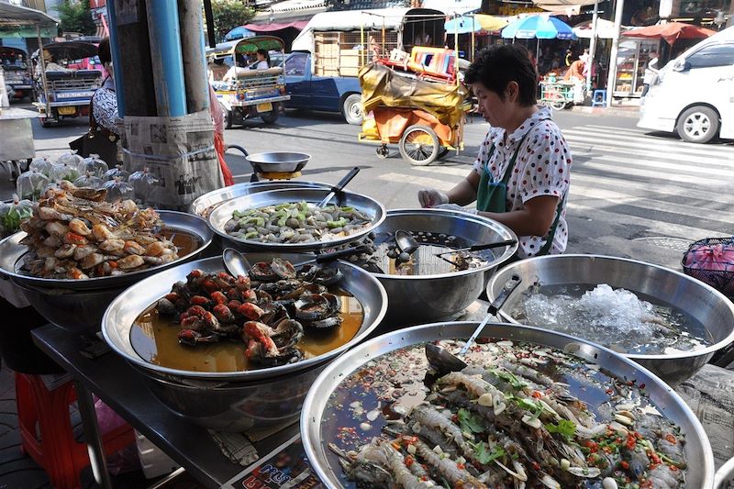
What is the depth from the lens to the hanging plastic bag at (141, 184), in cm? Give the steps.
Edge pixels: (145, 168), (145, 204)
Actual span across the view ~ 17.2 cm
Apparent span = 204 - 168 = 36 px
Focal length ~ 510 px
Depth = focal length * actual span / apparent span = 510 * 17.2 / 36 = 243.7 cm
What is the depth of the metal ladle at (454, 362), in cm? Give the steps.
Edge pixels: (426, 357), (521, 281)
Actual span across the view ~ 29.3 cm
Apparent span = sqrt((521 - 426)**2 + (357 - 281)**2) = 122 px
Depth = focal length * actual span / apparent span = 510 * 29.3 / 122 = 122.5 cm
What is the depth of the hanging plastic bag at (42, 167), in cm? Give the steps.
Edge pixels: (31, 162), (51, 168)
Actual span across the view ~ 12.1 cm
Apparent span = sqrt((51 - 31)**2 + (168 - 162)**2) = 21 px
Depth = focal length * actual span / apparent span = 510 * 12.1 / 21 = 293.9 cm
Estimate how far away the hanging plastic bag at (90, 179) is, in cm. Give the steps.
Edge pixels: (75, 180), (103, 182)
Actual span across the view ~ 14.3 cm
Apparent span = sqrt((103 - 75)**2 + (182 - 180)**2) = 28 px
Depth = focal length * actual span / apparent span = 510 * 14.3 / 28 = 260.5 cm
